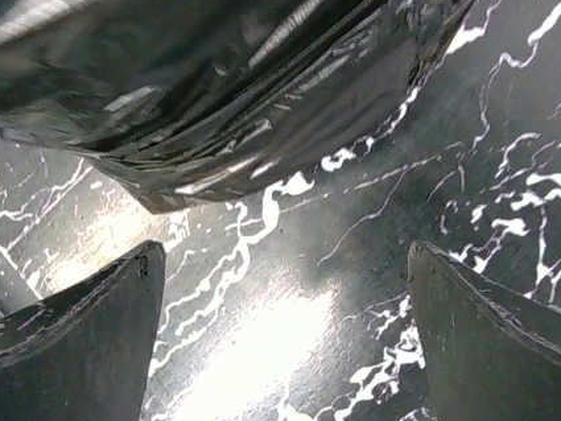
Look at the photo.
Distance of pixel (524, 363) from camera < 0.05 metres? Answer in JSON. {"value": false}
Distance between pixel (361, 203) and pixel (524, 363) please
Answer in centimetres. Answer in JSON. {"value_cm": 28.9}
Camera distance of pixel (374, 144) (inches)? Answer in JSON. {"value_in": 14.4}
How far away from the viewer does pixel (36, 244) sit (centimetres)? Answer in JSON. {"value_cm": 40.2}
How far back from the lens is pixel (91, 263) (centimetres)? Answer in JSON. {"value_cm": 39.0}
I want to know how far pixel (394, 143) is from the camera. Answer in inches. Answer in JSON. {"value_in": 14.3}
